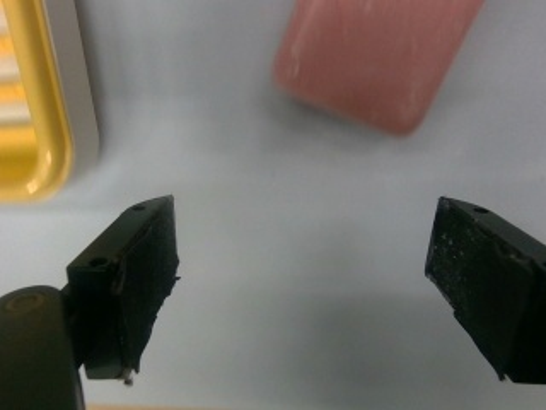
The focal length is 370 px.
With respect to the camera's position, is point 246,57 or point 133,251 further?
point 246,57

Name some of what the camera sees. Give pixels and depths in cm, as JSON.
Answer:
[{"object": "pink soap bar", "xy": [374, 58], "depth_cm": 11.5}, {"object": "dish", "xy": [53, 146], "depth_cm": 12.5}]

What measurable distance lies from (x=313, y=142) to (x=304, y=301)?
75mm

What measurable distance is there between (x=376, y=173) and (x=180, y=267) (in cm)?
10.0

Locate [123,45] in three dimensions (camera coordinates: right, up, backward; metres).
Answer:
(-0.060, 0.064, -0.147)

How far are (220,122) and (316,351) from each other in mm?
120

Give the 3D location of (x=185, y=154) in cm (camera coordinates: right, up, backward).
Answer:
(-3.8, 2.2, -16.0)

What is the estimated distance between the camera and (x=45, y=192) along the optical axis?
0.134 m

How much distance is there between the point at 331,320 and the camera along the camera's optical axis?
7.05 inches

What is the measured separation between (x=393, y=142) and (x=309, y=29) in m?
0.059

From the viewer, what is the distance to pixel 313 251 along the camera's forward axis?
0.169 m

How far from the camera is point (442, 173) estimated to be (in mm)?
153

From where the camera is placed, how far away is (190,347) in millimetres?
192

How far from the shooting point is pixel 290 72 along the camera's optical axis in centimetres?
12.0

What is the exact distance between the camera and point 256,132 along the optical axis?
154 millimetres

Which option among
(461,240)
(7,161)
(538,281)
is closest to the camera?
(538,281)

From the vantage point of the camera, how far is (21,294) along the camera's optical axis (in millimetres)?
65
